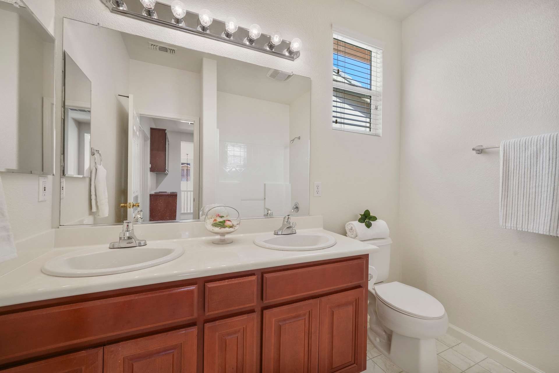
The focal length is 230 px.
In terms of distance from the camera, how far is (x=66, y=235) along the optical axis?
47.3 inches

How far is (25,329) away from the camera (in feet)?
2.40

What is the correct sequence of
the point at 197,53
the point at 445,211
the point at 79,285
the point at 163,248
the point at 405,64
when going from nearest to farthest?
the point at 79,285 → the point at 163,248 → the point at 197,53 → the point at 445,211 → the point at 405,64

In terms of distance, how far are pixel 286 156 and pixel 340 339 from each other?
1209 mm

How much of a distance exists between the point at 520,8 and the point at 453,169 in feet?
3.50

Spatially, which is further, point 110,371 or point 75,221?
point 75,221

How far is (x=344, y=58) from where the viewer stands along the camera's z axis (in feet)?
6.78

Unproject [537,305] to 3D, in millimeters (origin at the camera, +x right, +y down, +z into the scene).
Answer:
(1558, 719, 1403)

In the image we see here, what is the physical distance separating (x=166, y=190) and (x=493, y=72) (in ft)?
7.66

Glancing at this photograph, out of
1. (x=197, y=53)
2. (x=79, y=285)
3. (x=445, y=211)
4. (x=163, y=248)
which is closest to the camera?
(x=79, y=285)

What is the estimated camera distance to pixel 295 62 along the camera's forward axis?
1807mm

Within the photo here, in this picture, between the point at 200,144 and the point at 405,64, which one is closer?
the point at 200,144

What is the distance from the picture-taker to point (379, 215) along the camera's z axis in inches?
86.2

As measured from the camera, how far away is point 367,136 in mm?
2113

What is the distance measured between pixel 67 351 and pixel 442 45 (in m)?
2.93

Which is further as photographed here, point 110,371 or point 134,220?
point 134,220

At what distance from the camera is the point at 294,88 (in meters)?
1.79

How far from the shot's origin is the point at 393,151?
7.38 feet

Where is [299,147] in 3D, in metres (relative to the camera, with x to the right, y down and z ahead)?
(0.15, -0.31, 1.80)

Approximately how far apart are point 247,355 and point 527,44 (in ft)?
7.86

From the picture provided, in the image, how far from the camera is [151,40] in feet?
4.52

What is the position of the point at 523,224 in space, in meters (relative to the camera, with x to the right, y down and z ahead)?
(1.43, 0.22, 1.37)

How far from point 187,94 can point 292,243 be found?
3.87 ft
